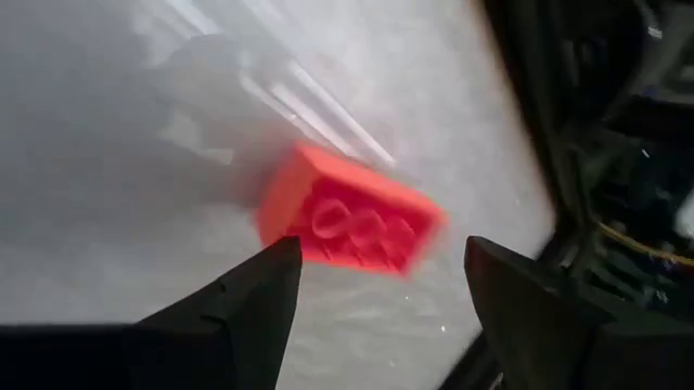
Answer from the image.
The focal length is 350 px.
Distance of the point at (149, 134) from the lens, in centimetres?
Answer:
9.5 centimetres.
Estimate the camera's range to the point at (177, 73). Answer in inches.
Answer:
About 3.7 inches.
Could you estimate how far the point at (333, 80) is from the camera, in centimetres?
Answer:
Depth: 12.1 centimetres.
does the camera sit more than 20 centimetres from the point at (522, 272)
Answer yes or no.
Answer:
no
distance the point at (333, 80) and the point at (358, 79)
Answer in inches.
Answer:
0.4 inches or so.
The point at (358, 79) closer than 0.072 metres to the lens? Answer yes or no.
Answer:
no
